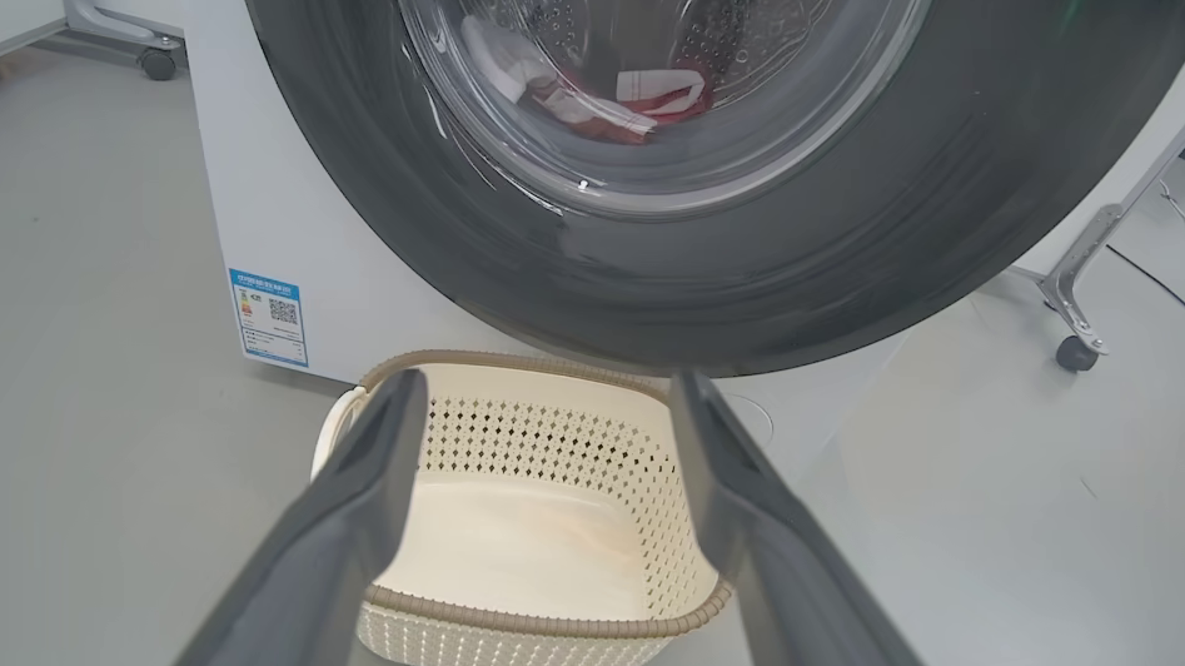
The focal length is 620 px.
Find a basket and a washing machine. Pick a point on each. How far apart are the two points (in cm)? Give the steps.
Basket: pixel (544, 582), depth ≈ 49.2 cm
Washing machine: pixel (656, 107), depth ≈ 45.3 cm
Gap in the image plane ≈ 37.8 cm
Depth gap = 49.2 - 45.3 = 3.9 cm
Distance = sqrt(gap in the image plane^2 + depth gap^2) = sqrt(37.8^2 + 3.9^2) = 38.0 cm
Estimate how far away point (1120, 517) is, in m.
0.708
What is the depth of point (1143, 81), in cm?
24.2
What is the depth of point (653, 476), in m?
0.518
